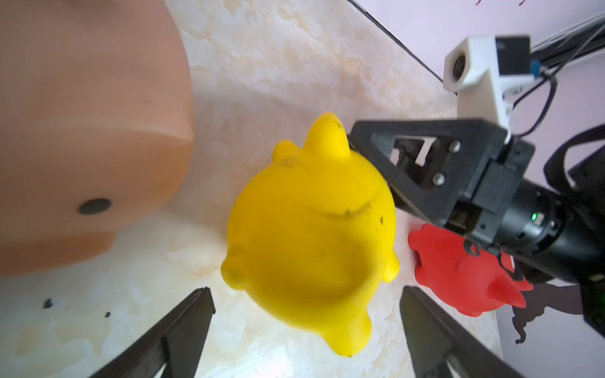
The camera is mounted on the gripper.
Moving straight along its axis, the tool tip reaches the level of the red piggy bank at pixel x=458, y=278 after 11.5 centimetres.
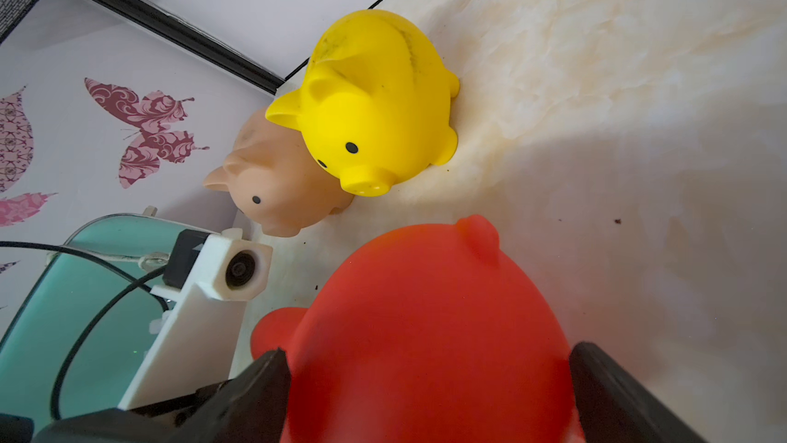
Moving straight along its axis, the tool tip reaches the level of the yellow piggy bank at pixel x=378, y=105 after 11.6 centimetres.
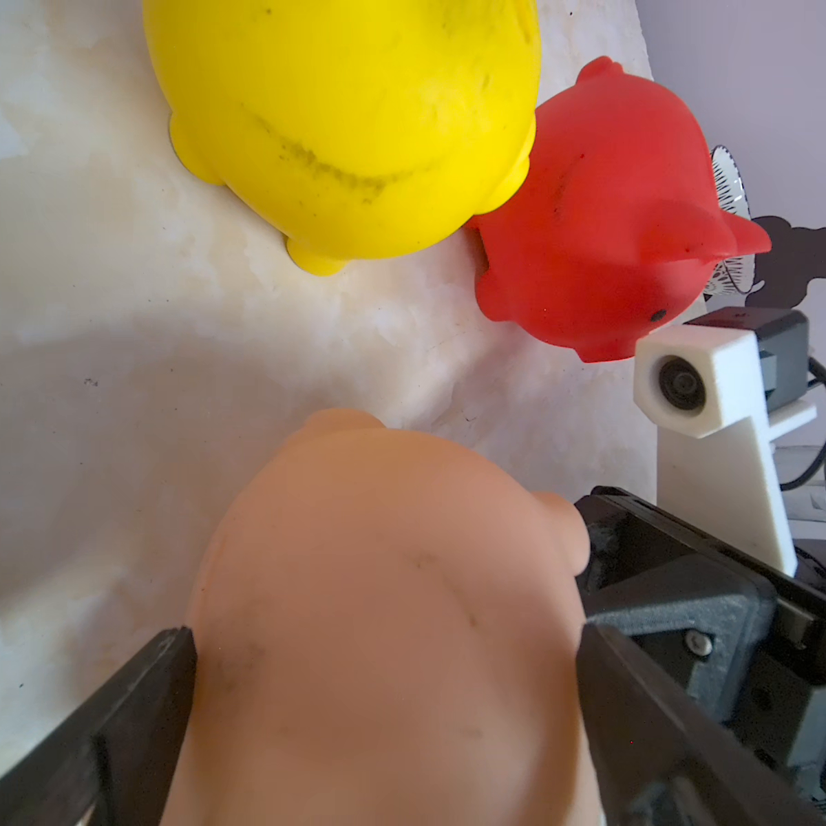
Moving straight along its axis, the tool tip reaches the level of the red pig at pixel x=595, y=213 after 13.6 centimetres.
